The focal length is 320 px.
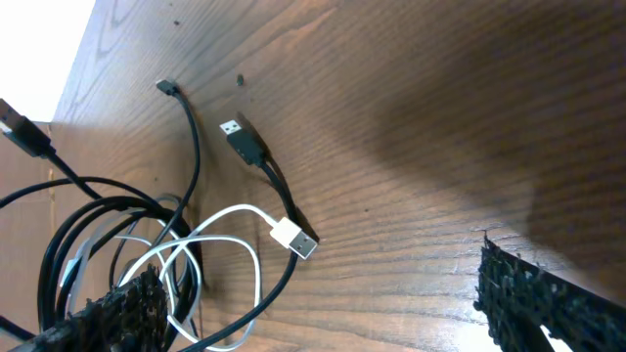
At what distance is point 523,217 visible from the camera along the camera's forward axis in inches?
4.54

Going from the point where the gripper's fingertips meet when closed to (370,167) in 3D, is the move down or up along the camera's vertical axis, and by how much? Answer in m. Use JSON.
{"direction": "up", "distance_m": 0.038}

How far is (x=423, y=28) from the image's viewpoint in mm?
141

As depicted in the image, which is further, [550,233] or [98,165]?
[98,165]

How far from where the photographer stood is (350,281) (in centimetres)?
16.9

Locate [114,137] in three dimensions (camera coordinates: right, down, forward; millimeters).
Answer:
(-283, -54, 457)

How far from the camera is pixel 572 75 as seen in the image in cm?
10.6

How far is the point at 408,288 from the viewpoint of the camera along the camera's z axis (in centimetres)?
14.6

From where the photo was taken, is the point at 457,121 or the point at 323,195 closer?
the point at 457,121

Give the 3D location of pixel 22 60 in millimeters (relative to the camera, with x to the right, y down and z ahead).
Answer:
(-579, -231, 634)

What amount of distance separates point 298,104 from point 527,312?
156mm

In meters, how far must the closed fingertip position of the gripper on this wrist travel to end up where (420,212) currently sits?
0.07

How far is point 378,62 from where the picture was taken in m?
0.16

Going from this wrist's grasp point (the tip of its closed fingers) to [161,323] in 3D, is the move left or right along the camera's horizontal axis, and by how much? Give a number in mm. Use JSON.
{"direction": "left", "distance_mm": 46}

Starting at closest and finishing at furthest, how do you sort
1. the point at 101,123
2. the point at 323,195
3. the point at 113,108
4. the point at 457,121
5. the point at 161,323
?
the point at 161,323 < the point at 457,121 < the point at 323,195 < the point at 113,108 < the point at 101,123

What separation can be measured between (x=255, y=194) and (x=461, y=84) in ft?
0.48

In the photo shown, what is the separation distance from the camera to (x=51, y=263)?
0.682 feet

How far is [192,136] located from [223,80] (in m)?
0.07

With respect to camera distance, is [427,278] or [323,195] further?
[323,195]

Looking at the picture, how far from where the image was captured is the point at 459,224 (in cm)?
13.1

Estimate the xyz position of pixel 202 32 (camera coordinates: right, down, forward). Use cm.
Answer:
(-9.4, -12.5, 27.8)

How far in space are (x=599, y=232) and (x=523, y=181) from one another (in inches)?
1.02

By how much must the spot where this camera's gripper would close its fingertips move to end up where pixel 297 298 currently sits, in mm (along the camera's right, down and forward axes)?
(-7, 42, 101)

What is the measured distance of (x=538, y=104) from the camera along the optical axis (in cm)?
11.2

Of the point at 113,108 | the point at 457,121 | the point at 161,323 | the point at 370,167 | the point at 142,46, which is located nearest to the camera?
the point at 161,323

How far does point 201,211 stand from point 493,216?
23.1cm

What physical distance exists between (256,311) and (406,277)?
0.09 m
